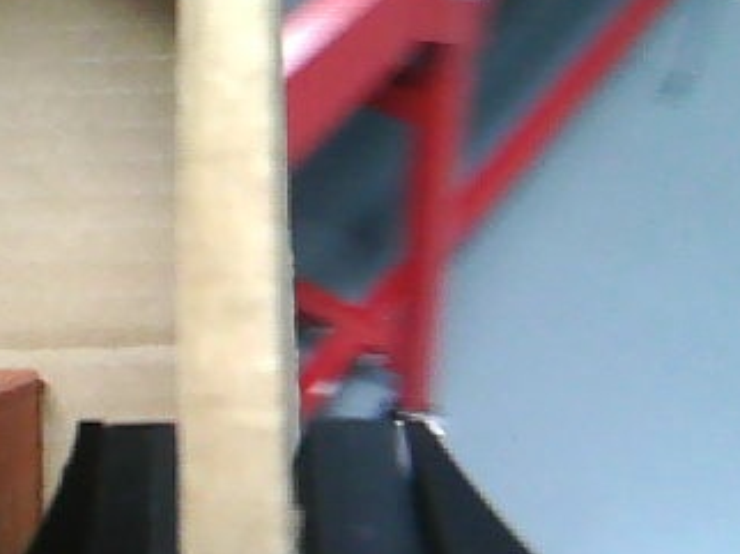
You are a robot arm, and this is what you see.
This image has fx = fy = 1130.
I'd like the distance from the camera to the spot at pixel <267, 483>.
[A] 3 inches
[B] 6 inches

A

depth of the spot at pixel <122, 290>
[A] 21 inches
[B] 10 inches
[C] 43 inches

B

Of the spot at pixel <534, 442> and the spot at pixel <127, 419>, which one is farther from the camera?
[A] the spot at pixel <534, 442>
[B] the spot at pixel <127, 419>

A

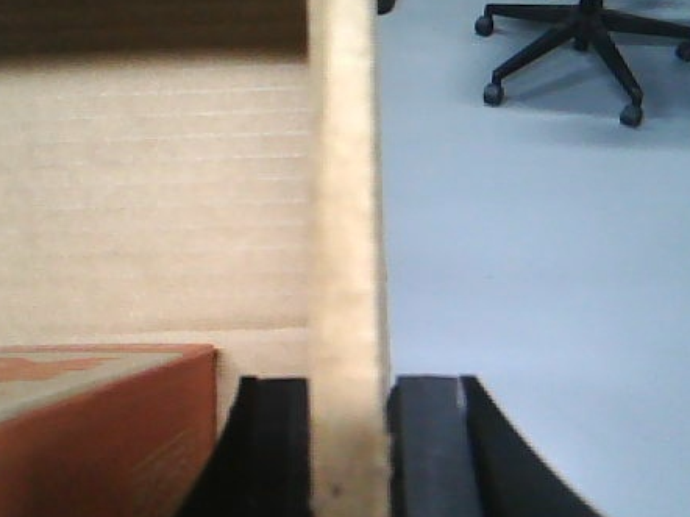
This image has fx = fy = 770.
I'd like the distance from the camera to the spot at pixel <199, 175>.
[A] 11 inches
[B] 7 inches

A

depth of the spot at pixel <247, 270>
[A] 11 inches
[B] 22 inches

A

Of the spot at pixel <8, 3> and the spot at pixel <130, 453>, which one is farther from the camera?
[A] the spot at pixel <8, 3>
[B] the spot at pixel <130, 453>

A

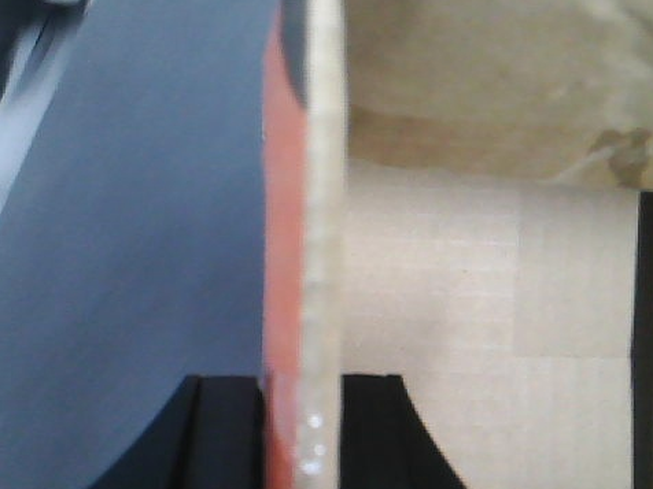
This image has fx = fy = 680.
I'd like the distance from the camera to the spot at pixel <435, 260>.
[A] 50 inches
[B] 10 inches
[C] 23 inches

B

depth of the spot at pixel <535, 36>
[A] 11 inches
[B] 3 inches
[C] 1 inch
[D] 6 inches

D

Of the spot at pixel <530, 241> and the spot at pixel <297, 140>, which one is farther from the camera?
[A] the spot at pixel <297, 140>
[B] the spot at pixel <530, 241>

B

